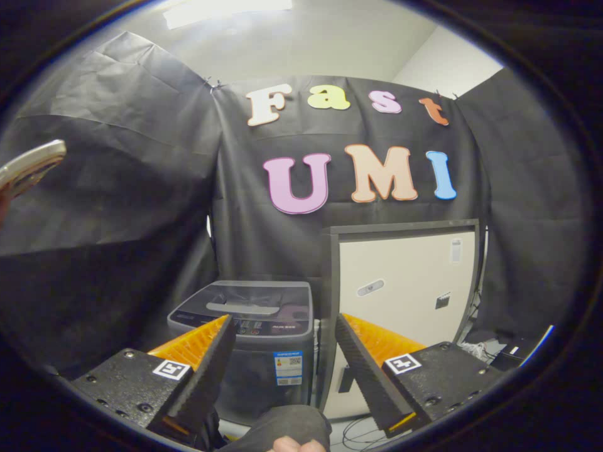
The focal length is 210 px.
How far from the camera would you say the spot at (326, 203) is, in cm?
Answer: 63.9
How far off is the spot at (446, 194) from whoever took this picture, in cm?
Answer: 61.0
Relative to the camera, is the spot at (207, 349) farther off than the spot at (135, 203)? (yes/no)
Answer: no
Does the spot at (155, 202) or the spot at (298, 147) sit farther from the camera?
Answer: spot at (298, 147)
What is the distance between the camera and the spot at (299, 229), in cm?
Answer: 64.0
